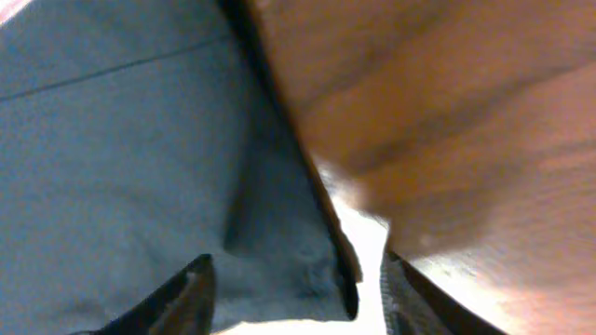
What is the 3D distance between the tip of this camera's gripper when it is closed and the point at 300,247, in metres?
0.011

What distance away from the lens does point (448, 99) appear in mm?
76

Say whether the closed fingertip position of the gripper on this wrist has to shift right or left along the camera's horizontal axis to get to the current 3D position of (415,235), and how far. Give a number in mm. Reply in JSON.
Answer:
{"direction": "right", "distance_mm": 36}

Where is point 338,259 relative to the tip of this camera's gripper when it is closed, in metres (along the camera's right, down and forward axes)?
(0.015, -0.004, 0.006)

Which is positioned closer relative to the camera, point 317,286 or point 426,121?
point 426,121

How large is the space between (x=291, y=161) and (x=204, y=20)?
0.047 meters

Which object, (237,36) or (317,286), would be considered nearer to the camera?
(237,36)

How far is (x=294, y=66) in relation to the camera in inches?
3.27

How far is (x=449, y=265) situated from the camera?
0.091 meters

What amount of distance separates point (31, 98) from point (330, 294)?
132mm

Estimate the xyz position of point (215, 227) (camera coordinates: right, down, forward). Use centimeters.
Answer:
(-2.9, 2.2, 11.0)

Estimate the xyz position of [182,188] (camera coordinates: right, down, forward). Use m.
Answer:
(-0.040, 0.008, 0.107)

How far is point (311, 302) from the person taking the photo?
11.0 centimetres

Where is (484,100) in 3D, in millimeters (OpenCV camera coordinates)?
(46, -16, 73)

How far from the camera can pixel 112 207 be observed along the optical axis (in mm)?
122

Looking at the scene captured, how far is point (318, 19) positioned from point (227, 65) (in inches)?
1.14

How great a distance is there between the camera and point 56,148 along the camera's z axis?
0.118m

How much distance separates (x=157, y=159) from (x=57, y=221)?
0.072m

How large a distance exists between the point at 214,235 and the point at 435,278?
0.249ft

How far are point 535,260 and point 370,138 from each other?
0.057 meters

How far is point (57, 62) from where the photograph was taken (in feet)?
0.344

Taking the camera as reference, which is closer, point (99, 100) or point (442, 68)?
point (442, 68)

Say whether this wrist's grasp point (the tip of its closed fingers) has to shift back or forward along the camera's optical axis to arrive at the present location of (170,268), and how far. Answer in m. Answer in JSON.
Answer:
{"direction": "forward", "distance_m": 0.032}

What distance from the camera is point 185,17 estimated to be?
8.7 centimetres

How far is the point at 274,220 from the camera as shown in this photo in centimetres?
10.1
